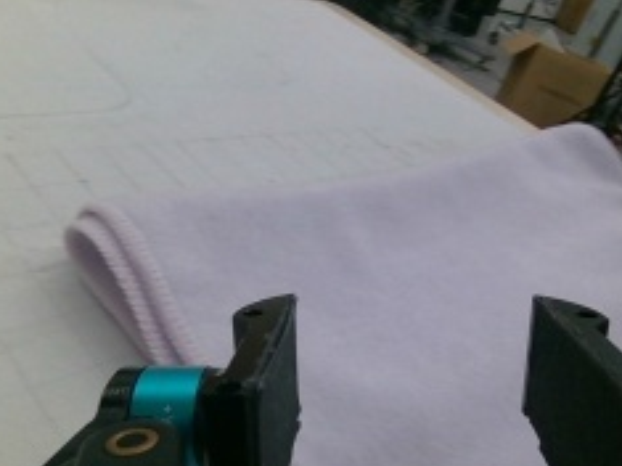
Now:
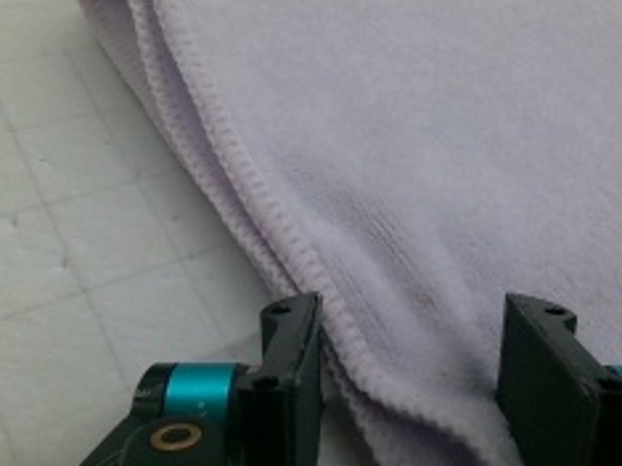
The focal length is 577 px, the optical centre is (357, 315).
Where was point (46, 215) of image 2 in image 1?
out of view
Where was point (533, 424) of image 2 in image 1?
on the gripper
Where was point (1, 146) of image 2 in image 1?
out of view
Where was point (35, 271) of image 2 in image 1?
out of view
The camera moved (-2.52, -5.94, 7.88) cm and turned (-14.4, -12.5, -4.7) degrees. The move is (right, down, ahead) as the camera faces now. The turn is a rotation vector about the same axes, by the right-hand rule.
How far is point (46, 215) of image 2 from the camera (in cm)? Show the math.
In image 1: out of view, so can't triangulate
Estimated depth ~ 11.9 cm
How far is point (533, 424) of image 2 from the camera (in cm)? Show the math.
In image 1: it moves with the camera, so can't triangulate
Estimated depth ~ 8.6 cm
